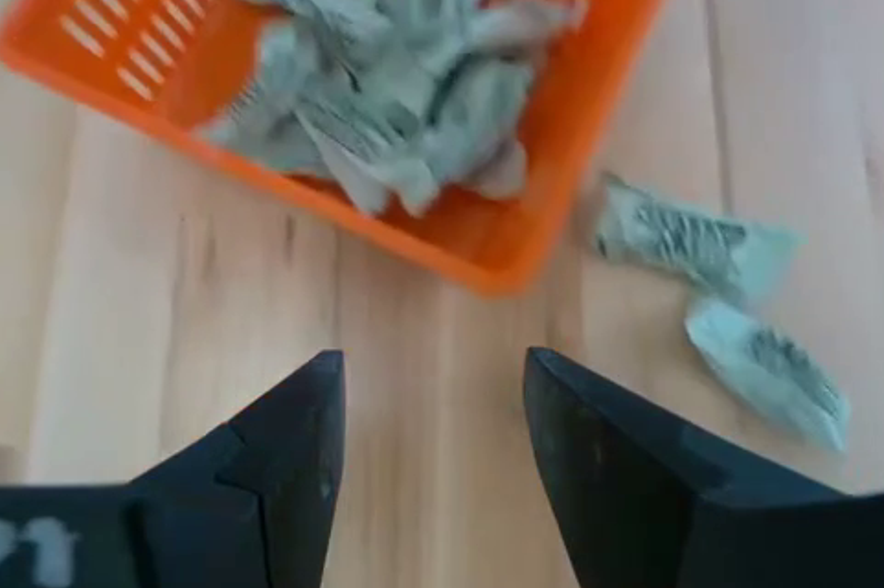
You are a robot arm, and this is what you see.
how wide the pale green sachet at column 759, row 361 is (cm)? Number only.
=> 2.1
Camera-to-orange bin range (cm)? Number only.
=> 18.7
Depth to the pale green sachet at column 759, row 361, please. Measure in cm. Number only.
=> 16.4
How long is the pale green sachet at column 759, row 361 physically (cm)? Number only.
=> 5.0
